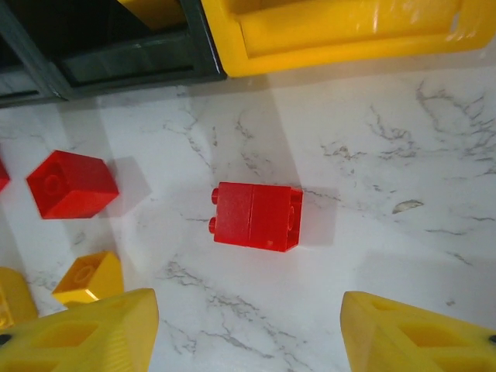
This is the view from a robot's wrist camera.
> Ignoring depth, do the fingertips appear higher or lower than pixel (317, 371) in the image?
higher
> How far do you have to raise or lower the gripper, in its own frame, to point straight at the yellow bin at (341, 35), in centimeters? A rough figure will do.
up 8 centimeters
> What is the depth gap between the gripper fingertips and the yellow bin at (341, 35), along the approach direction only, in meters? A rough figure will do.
about 0.09 meters
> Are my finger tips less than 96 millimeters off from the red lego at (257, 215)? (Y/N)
Y
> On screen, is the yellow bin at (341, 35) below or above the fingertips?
above
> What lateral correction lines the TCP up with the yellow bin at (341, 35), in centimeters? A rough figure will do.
right 4 centimeters
